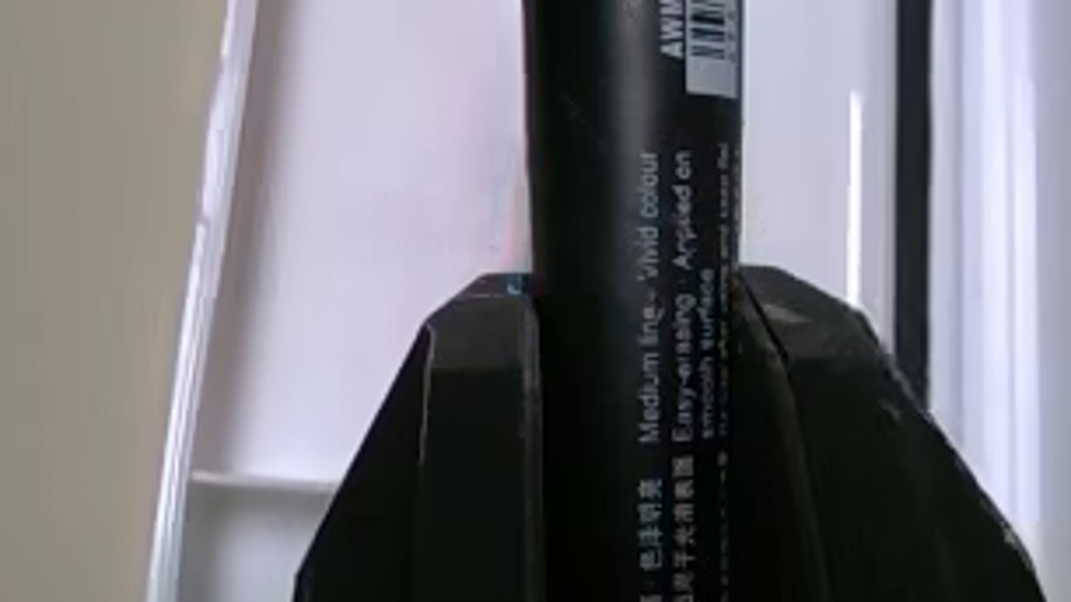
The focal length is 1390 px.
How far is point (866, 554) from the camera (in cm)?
8.5
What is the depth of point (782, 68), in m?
0.180
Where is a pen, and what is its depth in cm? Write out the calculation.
Pixel: (638, 99)
Opposite edges: (533, 257), (736, 253)
Apparent size = √((736 - 533)² + (257 - 253)²) = 203 px
Real size ≈ 1.6 cm
Depth = focal length · real size / apparent size = 1390 · 1.6 / 203 = 11.0 cm
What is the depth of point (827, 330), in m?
0.105
